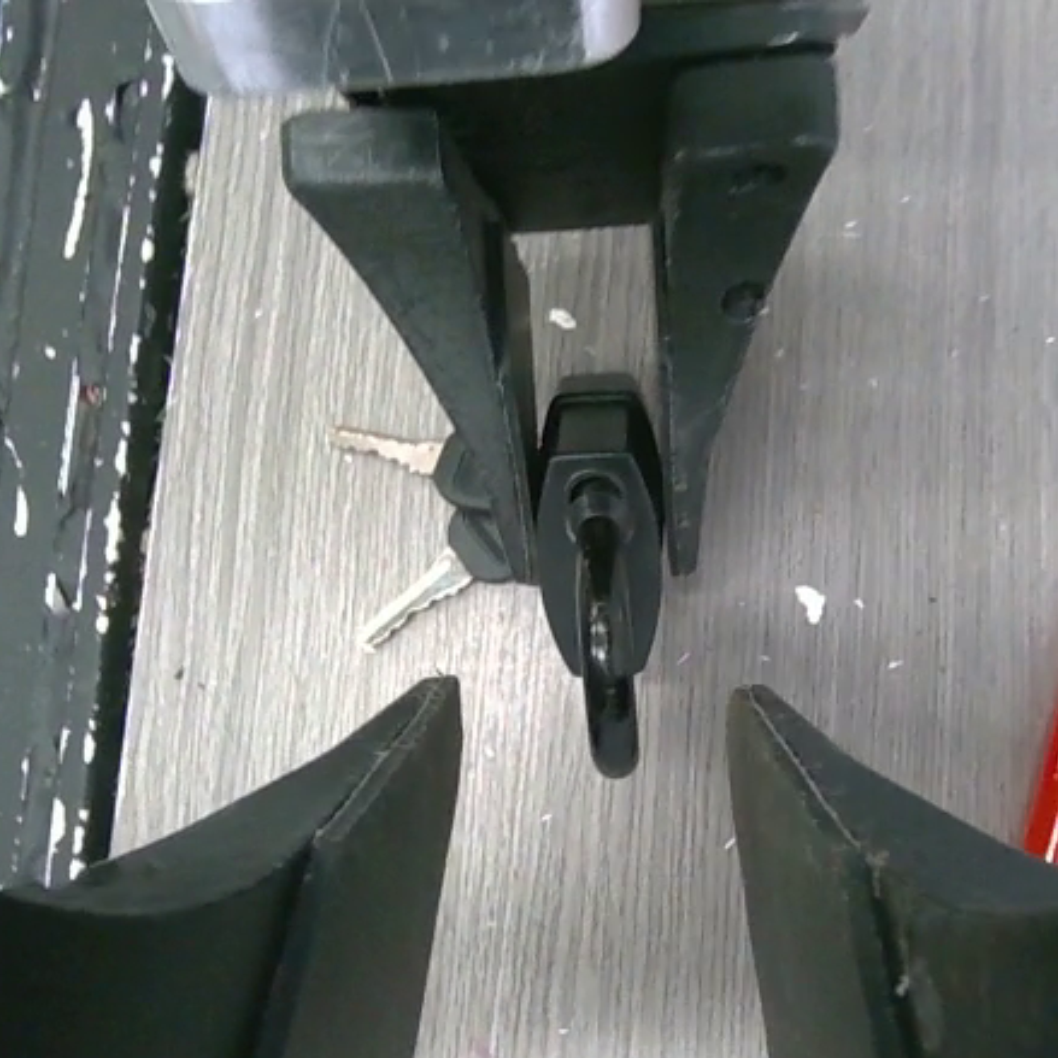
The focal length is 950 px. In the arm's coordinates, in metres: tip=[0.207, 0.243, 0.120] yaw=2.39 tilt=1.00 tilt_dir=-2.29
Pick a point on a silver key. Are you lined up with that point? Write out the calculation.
Silver key: pixel (444, 577)
Where the gripper would land, going straight down: (616, 706)
Offset right in the image ~ -0.048 m
Offset up in the image ~ 0.036 m
Image right, in the arm's axes = (cos(yaw), sin(yaw)) = (cos(2.39), sin(2.39)) = (-0.731, 0.683)
Image up, in the arm's axes = (-sin(yaw), cos(yaw)) = (-0.683, -0.731)
Move = offset right * image right + offset up * image up = -0.048 * (-0.731, 0.683) + 0.036 * (-0.683, -0.731) = (0.011, -0.059) m
Target = tip + move = (0.207, 0.243) + (0.011, -0.059) = (0.218, 0.184) m
Distance to move = sqrt(0.011**2 + (-0.059)**2) = 0.060 m
Lined up (within 0.02 m)? 0.060 >= 0.02, so no
